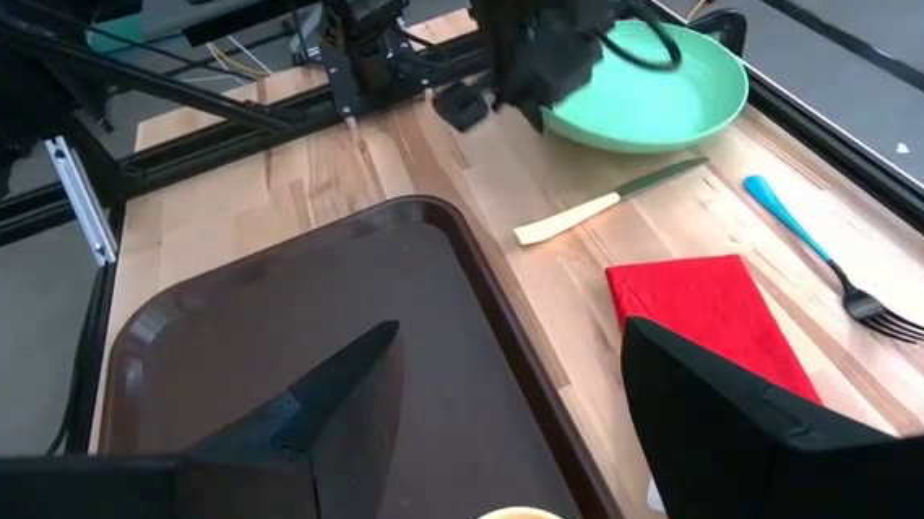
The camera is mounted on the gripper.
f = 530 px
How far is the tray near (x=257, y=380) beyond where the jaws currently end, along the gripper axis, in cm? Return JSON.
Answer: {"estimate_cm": 29.7}
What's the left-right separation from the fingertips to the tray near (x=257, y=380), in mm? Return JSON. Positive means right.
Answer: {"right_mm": -190}
